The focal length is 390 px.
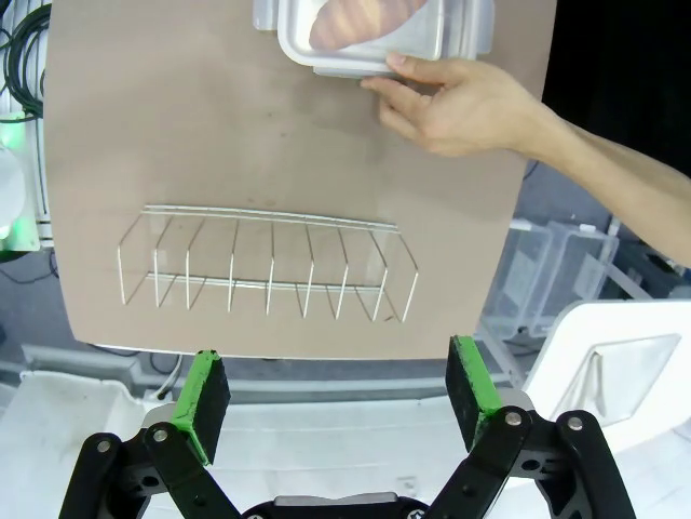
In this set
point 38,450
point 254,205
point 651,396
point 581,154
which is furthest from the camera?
point 38,450

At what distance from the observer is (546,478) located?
3.65 inches

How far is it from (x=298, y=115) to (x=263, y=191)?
3.67 inches

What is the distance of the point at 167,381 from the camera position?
1.571 m

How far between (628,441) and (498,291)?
0.816 metres

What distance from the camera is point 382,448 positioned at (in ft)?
5.249

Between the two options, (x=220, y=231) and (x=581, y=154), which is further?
(x=220, y=231)

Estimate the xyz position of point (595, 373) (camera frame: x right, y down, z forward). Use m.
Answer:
(0.531, 0.232, 0.714)

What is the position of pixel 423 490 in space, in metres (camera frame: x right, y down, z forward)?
(0.305, 0.928, 1.429)

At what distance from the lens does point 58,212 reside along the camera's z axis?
392 millimetres

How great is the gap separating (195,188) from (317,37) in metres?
0.211

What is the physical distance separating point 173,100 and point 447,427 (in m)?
1.768

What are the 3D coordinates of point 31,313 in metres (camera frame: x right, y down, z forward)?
(-1.443, 0.212, 1.358)

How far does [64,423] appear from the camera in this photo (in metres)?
1.239

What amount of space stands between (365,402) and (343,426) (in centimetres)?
17.7

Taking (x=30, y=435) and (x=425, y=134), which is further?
(x=30, y=435)

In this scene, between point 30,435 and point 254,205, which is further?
point 30,435

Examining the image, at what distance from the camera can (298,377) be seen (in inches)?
68.00

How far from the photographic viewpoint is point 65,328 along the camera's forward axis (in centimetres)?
140.4

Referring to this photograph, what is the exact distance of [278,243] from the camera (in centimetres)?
45.4

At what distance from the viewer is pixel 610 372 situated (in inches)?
28.84

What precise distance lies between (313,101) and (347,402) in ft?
5.404

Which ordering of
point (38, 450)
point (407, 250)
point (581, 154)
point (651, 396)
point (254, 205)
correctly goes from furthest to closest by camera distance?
point (38, 450), point (651, 396), point (407, 250), point (254, 205), point (581, 154)
